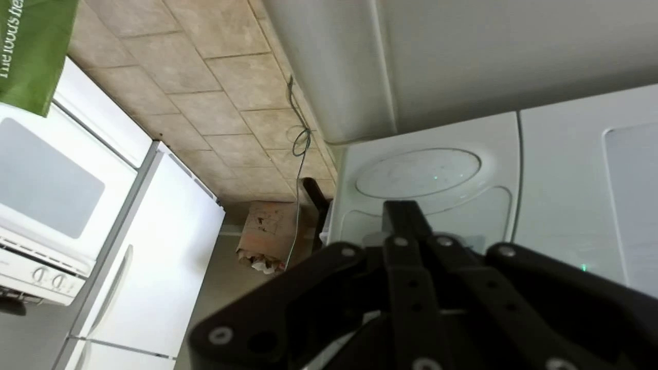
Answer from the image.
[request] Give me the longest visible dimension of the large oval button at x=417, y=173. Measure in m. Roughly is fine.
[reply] Around 0.06 m
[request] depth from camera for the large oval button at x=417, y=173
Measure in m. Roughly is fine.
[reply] Around 0.19 m
